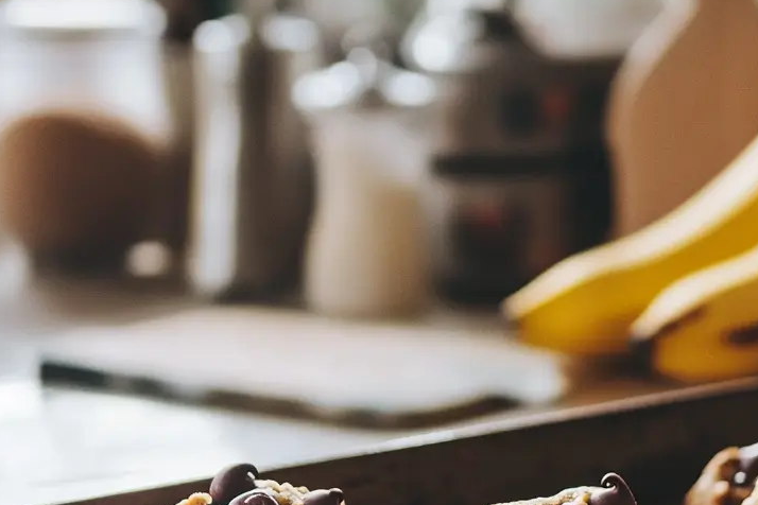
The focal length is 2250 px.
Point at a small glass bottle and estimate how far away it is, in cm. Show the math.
Location: (367, 188)
Opposite edges: (364, 49), (371, 315)
Apparent size = sqrt((371 - 364)**2 + (315 - 49)**2) = 266 px
Actual size ~ 12.0 cm
Distance = focal length * actual size / apparent size = 2250 * 12.0 / 266 = 101.5 cm
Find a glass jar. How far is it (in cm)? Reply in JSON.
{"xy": [75, 125], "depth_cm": 110.4}
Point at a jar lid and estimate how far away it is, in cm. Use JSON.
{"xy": [69, 15], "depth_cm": 115.8}
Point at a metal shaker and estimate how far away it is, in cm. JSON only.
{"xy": [250, 140], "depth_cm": 103.4}
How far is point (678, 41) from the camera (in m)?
0.958
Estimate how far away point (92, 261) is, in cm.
112.6
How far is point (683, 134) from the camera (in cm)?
96.7
